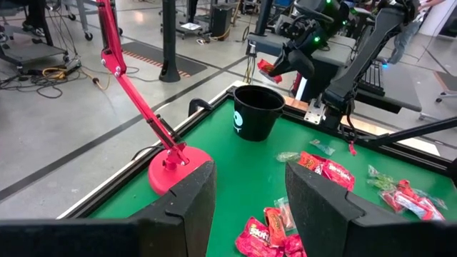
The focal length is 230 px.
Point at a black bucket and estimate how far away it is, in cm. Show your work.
Position in the image: (260, 99)
Opposite edges: (258, 141), (259, 86)
Apparent size = sqrt((259 - 258)**2 + (141 - 86)**2) = 55 px
Real size ~ 16.8 cm
Distance = focal length * real size / apparent size = 230 * 16.8 / 55 = 70.3 cm
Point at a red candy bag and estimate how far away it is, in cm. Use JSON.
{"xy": [273, 220], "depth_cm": 43.9}
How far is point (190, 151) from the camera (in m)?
0.55
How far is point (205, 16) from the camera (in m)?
4.91
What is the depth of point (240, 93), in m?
0.69
